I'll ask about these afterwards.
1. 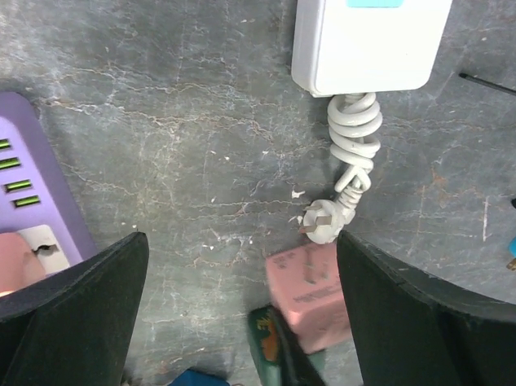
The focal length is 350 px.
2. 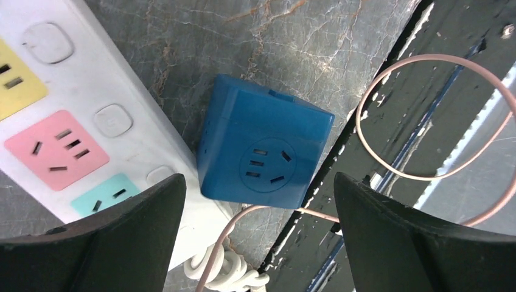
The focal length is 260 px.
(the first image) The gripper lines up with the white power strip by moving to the right.
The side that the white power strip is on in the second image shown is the left.
